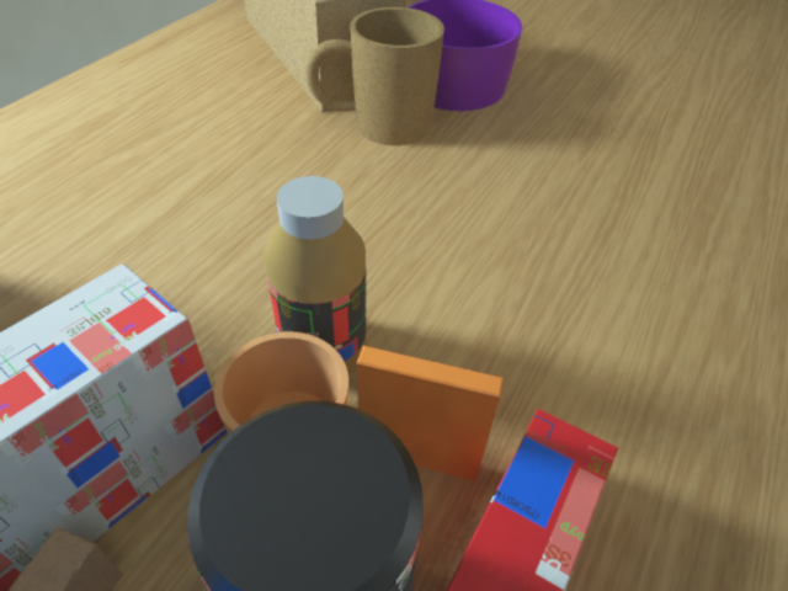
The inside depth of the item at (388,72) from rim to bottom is 0.082m.
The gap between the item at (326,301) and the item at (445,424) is 0.039m.
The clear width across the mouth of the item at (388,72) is 0.065m.
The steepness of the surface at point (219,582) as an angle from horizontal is 44 degrees.
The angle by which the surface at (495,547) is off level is 0 degrees.
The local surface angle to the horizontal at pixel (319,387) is 82 degrees.
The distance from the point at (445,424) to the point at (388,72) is 0.291m.
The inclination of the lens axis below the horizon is 47 degrees.
